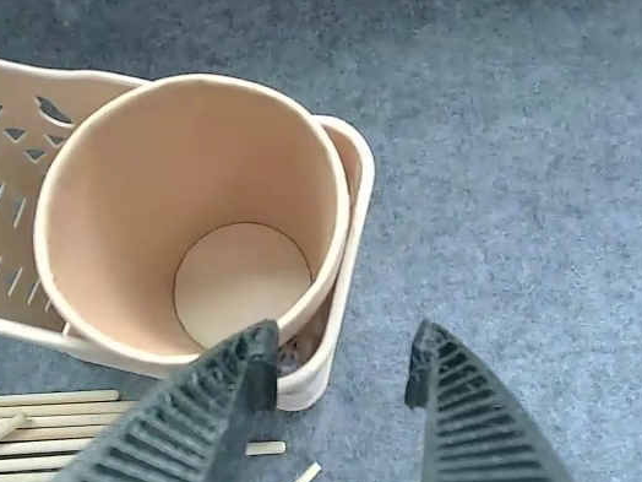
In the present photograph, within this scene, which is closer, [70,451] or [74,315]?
[74,315]

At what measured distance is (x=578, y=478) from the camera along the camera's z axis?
0.900 ft

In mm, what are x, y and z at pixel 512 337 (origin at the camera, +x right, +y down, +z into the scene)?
(100, 51, 292)

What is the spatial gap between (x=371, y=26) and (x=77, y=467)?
0.315 metres

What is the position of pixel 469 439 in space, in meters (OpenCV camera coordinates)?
(0.025, 0.033, 0.093)

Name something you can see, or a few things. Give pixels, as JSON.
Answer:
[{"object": "basket", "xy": [360, 185]}]

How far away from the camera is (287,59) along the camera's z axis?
0.338 m

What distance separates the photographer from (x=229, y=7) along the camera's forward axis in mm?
347

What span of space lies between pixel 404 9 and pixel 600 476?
0.923 ft

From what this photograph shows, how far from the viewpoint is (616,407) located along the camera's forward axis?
282 mm

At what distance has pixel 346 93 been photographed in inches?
13.04

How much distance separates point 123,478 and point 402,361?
0.222 m

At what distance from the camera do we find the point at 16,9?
13.72 inches

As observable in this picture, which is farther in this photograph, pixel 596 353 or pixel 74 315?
pixel 596 353

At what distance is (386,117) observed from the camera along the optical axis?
1.072 ft

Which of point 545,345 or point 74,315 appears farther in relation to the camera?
point 545,345

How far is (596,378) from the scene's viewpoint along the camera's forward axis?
0.286 meters

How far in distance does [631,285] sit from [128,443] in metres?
0.287
